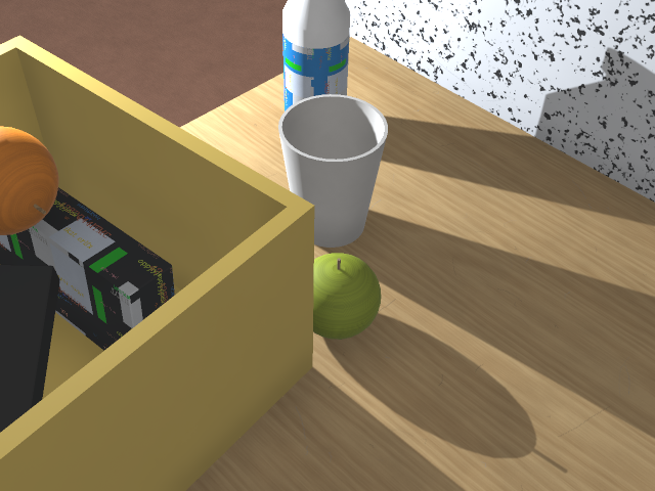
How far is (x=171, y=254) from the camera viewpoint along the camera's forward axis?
65.3 cm

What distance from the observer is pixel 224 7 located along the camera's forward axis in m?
2.262

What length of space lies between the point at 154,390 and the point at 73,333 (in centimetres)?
20.9

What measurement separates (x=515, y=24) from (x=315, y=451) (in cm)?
45.3

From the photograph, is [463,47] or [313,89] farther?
[463,47]

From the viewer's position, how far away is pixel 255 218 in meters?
0.540

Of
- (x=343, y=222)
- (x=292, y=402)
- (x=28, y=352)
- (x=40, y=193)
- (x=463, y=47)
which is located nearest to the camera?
(x=28, y=352)

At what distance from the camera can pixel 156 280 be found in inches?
22.32

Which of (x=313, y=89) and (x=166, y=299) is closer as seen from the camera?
(x=166, y=299)

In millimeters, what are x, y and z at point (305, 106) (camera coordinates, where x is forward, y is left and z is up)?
(691, 19, 117)

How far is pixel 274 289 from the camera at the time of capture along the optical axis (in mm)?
521

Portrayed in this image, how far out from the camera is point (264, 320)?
0.530m

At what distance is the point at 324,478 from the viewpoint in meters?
0.565

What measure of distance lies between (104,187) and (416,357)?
0.935 ft

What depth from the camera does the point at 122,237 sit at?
1.941 feet

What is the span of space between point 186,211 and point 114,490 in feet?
0.676

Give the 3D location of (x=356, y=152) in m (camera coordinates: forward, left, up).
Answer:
(0.719, -0.026, 0.081)

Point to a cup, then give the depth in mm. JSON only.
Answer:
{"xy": [334, 179], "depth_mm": 649}
